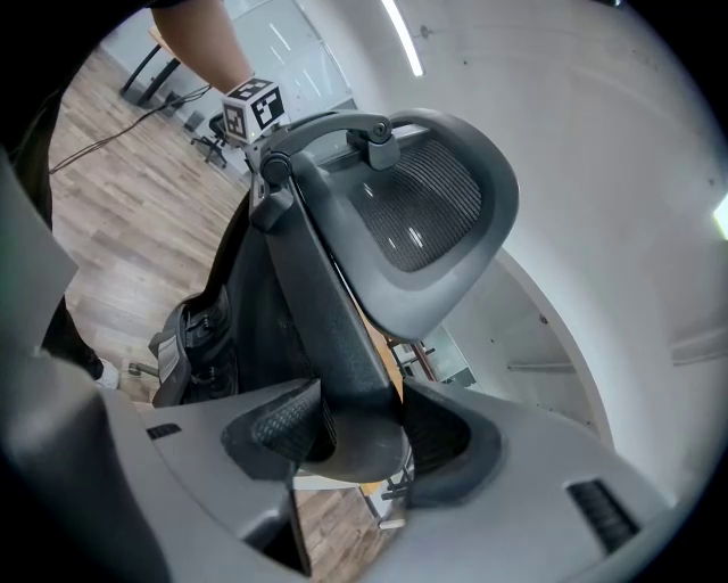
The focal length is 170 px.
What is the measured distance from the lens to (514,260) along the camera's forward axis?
1205mm

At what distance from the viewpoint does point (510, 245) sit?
1267 mm

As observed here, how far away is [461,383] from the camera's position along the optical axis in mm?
5438
